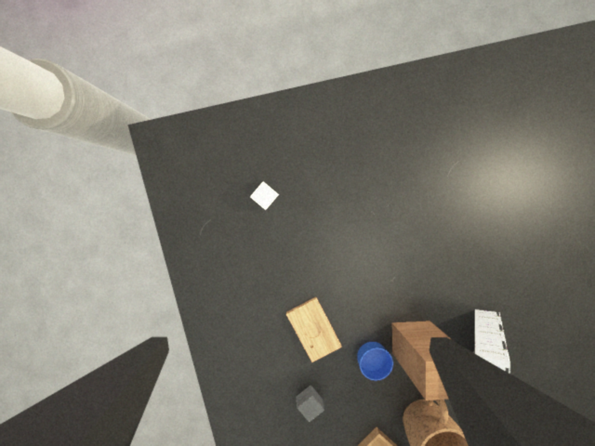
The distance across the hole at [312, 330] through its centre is 2.5 cm.
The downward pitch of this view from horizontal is 84 deg.
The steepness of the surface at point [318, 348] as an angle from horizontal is 1 deg.
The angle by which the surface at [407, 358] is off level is 90 deg.
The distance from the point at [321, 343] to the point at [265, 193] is 23.3 cm.
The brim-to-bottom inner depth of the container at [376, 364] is 2.1 cm.
